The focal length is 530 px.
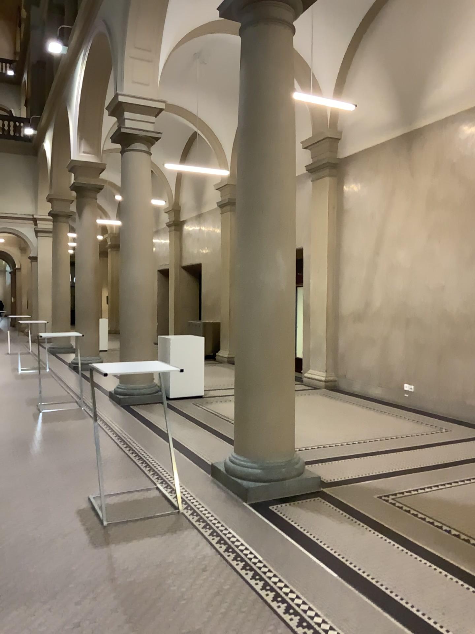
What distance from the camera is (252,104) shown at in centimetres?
445

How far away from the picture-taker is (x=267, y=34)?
4.42 metres

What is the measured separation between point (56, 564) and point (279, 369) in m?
2.17

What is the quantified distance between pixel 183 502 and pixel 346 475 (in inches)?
60.4

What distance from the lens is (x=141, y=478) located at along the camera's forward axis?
4715 millimetres

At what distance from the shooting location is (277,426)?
4449mm

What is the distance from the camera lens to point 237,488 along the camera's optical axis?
432 cm

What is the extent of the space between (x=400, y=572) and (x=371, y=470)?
1.75m

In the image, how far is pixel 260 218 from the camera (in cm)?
443

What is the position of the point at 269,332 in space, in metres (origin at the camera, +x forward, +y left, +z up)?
(4.42, -0.28, -0.18)

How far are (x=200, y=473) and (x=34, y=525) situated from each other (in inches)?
60.5

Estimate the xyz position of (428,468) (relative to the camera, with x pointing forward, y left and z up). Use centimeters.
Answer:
(491, -178, -147)

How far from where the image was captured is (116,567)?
3189mm

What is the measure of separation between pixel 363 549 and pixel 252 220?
2609 mm

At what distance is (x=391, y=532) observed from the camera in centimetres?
370

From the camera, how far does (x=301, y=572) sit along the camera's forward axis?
3.14m

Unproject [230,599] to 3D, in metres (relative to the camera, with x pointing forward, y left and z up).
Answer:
(2.86, 0.03, -1.56)
